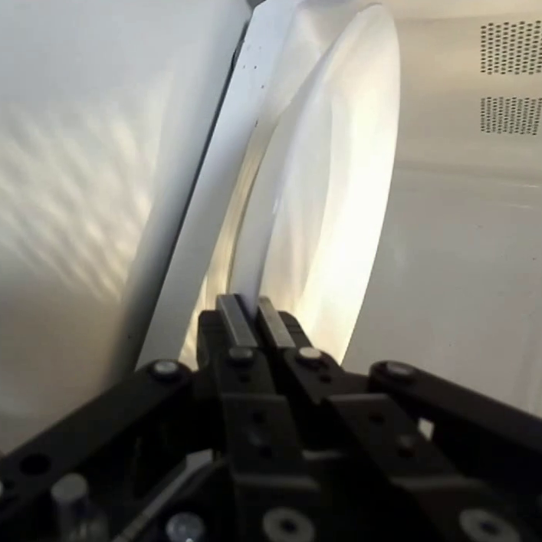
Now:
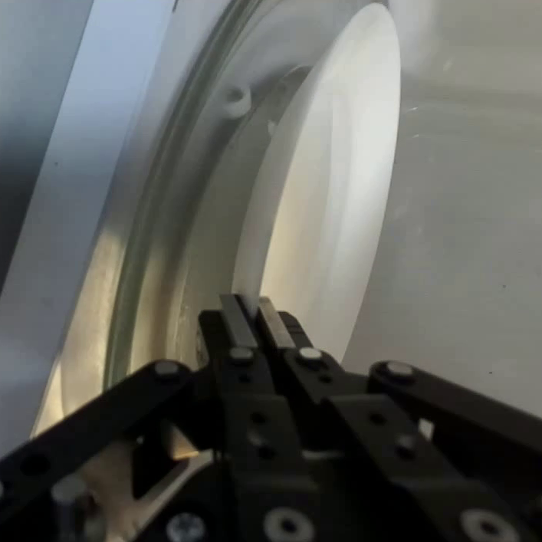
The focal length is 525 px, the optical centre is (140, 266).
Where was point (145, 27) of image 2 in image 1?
[243, 133]
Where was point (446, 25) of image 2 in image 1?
[401, 125]
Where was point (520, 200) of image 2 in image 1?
[463, 232]
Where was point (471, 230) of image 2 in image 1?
[432, 253]
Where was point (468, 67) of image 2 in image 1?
[419, 149]
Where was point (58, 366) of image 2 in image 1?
[205, 280]
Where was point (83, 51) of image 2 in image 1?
[213, 143]
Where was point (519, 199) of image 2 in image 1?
[462, 232]
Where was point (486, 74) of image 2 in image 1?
[430, 153]
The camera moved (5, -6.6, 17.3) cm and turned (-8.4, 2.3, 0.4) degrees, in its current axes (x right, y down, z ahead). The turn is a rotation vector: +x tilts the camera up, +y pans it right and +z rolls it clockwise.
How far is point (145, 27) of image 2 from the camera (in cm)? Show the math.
In image 1: (243, 133)
Lens distortion: small
Corrected for the turn = (243, 133) rotated by (8.4, -2.3, -0.4) degrees = (225, 48)
Shift in x = 225 - 145 = 80 px
Pixels from centre = 225 - 140 = 85 px
Depth = (focal length * move right - pixels from centre * move ahead) / shift = (525 * 5 - 85 * 17.3) / 80 = (2625 - 1470.5) / 80 = 1154.5 / 80 = 14.4 cm
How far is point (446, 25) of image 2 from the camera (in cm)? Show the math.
In image 1: (401, 125)
Lens distortion: small
Corrected for the turn = (401, 125) rotated by (8.4, -2.3, -0.4) degrees = (387, 40)
Shift in x = 387 - 446 = -59 px
Pixels from centre = 387 - 140 = 247 px
Depth = (focal length * move right - pixels from centre * move ahead) / shift = (525 * 5 - 247 * 17.3) / (-59) = (2625 - 4273.1) / (-59) = -1648.1 / (-59) = 27.9 cm
